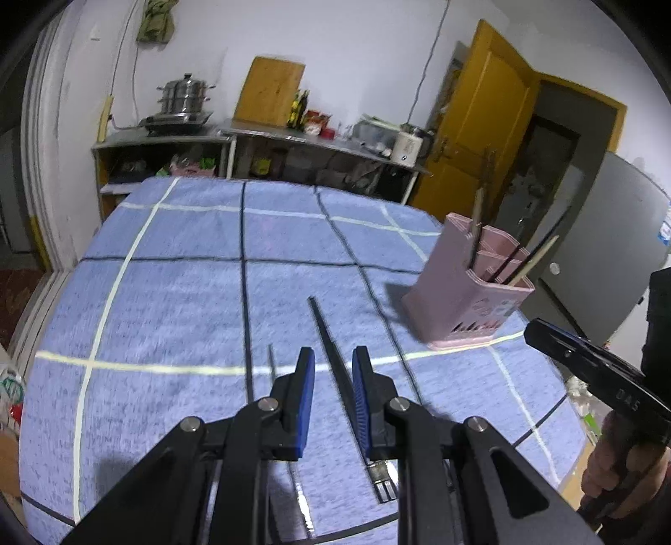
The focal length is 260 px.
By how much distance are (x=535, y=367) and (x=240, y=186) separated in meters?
0.659

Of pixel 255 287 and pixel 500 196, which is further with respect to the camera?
pixel 500 196

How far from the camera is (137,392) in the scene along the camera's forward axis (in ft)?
0.514

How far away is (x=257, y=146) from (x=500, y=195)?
3.079 m

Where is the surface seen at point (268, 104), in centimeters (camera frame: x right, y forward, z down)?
(-36.1, 117.0, -105.1)

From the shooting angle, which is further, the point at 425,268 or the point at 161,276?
the point at 425,268

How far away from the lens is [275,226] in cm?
40.7

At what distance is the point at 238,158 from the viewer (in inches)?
49.86

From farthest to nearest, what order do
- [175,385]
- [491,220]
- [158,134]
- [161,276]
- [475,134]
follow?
[491,220] → [475,134] → [158,134] → [161,276] → [175,385]

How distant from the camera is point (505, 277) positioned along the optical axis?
0.310m

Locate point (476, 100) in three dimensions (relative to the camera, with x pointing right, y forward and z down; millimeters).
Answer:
(913, 1104, -1175)

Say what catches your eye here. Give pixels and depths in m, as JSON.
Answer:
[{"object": "cloth-covered table", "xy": [167, 293], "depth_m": 0.241}, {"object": "cutting board", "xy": [268, 90], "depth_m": 1.120}, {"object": "black chopstick", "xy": [331, 356], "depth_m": 0.250}, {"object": "steamer pot", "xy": [184, 94], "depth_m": 0.809}, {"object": "pink utensil holder", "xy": [469, 293], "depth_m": 0.245}, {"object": "thinner silver utensil", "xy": [273, 360], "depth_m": 0.229}]

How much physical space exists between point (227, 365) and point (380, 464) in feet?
0.518

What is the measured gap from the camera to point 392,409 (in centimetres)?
7.4

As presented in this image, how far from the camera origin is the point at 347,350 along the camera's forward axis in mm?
263

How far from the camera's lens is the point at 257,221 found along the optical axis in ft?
1.322

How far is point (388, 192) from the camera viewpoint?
5.379ft

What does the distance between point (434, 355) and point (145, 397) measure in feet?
1.001
